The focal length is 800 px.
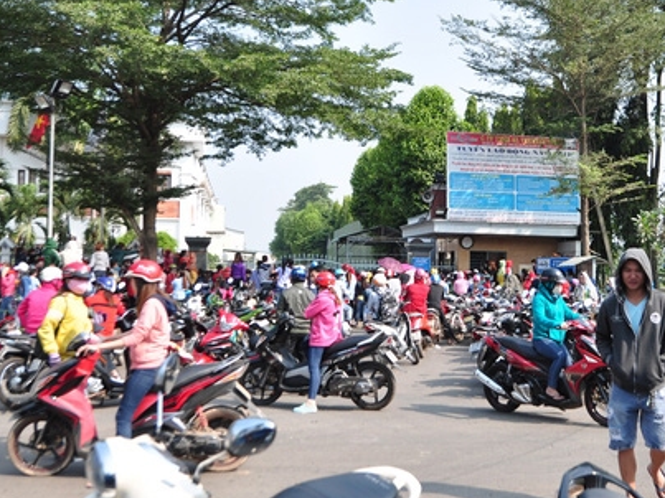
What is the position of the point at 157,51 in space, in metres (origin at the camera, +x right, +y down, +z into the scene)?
(-3.69, -4.17, 17.32)

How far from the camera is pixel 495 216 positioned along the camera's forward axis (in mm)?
29361

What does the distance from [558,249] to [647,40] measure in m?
9.97

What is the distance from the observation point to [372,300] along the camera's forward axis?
59.9ft

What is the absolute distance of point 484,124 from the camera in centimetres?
4441

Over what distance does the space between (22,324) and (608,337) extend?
7.17 metres

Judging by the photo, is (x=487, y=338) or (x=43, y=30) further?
(x=43, y=30)

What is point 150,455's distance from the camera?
7.73 feet

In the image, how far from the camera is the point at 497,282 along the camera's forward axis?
25533 mm

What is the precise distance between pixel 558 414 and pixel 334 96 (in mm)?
13054

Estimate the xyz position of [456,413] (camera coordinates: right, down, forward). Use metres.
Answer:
(1.41, 1.88, 9.05)

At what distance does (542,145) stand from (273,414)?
21.6 m

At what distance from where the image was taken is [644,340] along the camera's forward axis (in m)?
4.87

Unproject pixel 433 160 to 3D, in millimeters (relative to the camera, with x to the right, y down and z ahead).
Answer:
(5444, -4754, 43256)

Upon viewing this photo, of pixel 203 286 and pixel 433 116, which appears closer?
pixel 203 286

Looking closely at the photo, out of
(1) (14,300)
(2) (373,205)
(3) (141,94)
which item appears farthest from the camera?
(2) (373,205)

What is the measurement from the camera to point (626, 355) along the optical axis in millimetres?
4866

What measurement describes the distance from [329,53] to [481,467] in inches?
596

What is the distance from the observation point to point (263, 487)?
19.1 ft

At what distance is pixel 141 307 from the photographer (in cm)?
601

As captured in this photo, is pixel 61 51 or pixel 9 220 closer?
pixel 61 51

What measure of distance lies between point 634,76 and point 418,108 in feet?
66.2

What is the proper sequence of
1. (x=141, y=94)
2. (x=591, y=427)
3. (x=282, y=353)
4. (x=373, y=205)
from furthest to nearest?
(x=373, y=205) → (x=141, y=94) → (x=282, y=353) → (x=591, y=427)
